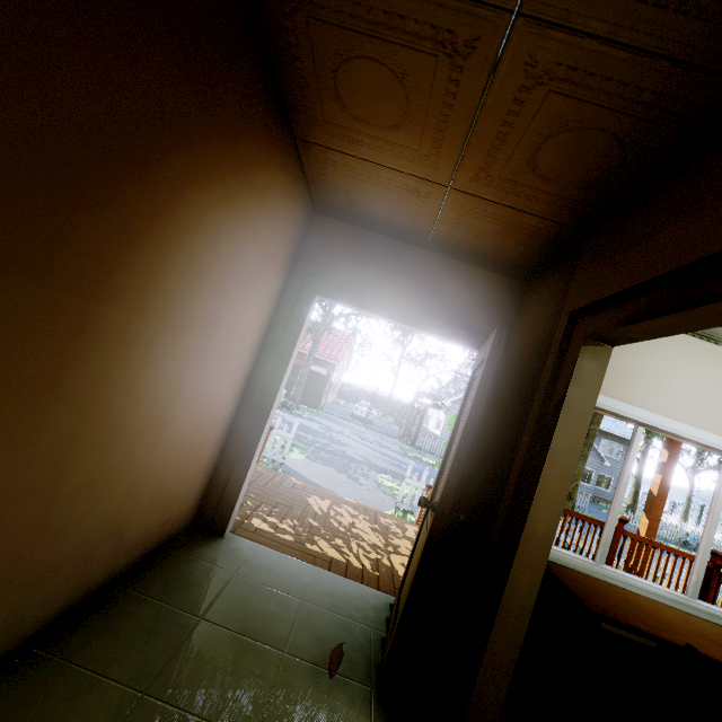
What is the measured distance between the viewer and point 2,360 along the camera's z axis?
0.98 metres

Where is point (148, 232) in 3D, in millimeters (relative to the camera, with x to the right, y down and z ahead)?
(-788, -474, 1337)

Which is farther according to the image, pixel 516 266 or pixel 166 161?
pixel 516 266

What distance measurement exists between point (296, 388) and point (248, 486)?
17281 millimetres

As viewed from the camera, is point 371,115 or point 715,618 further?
point 715,618

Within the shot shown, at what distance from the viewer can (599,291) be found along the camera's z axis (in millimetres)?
1771

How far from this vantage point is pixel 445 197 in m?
2.38

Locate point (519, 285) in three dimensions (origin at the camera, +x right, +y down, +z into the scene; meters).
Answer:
(1.32, -0.63, 3.01)

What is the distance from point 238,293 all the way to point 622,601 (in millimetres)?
3042

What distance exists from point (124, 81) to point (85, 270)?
56 cm

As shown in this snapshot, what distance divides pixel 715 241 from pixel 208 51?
187 cm

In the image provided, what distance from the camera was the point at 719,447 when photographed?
9.37 ft

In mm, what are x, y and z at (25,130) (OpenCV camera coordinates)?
(-791, -544, 851)

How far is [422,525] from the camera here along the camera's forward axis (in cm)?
274

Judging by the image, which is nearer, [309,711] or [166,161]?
[166,161]

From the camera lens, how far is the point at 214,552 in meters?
2.65

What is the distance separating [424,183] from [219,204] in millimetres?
1226

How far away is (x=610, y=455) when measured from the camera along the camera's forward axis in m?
32.6

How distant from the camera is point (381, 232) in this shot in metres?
3.09

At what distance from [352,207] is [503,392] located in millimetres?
1834

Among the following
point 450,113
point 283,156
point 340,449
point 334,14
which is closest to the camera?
point 334,14

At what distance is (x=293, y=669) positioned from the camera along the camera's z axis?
1.88m

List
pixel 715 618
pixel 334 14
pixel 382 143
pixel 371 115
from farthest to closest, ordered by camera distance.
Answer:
pixel 715 618
pixel 382 143
pixel 371 115
pixel 334 14
